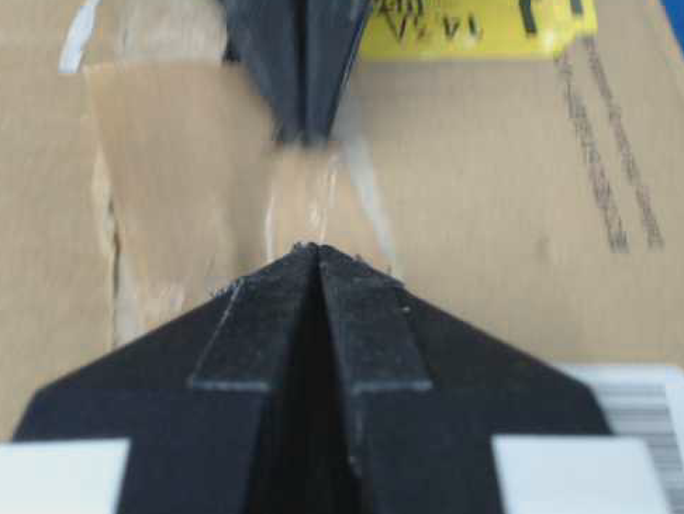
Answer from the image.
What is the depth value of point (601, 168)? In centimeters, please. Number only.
19.2
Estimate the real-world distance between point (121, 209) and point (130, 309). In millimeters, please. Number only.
21
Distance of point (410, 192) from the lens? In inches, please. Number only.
7.2
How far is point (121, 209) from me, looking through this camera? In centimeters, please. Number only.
17.3
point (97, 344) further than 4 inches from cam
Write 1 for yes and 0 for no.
1
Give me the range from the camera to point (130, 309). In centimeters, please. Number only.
16.4
